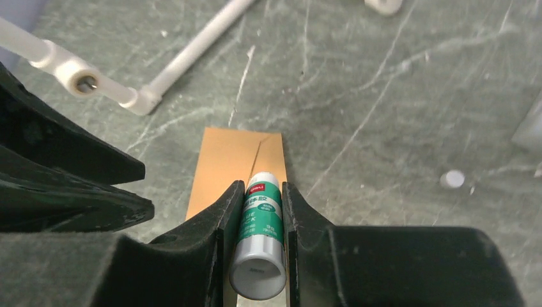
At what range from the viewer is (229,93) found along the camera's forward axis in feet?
1.454

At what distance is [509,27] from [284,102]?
12.60 inches

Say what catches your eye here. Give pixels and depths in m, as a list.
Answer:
- green-and-white glue stick (261,217): 0.113 m

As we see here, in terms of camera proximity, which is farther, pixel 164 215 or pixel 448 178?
pixel 164 215

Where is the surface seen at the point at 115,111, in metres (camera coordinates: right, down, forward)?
(-0.283, -0.071, 0.485)

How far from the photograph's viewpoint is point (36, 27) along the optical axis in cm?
58.4

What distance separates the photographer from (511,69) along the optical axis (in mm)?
359

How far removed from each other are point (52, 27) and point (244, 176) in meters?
0.544

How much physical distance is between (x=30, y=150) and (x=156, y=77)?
0.331 meters

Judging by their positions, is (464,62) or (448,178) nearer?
(448,178)

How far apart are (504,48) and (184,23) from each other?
1.632 feet

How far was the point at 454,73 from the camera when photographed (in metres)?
0.374

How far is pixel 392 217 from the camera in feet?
1.146

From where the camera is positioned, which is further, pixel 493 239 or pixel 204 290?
pixel 493 239

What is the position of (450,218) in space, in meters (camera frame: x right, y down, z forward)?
(0.213, 0.080, 0.335)

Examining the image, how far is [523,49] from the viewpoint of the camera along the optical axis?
1.186ft

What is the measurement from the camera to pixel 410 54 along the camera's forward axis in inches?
15.45

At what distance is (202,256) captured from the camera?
0.208ft
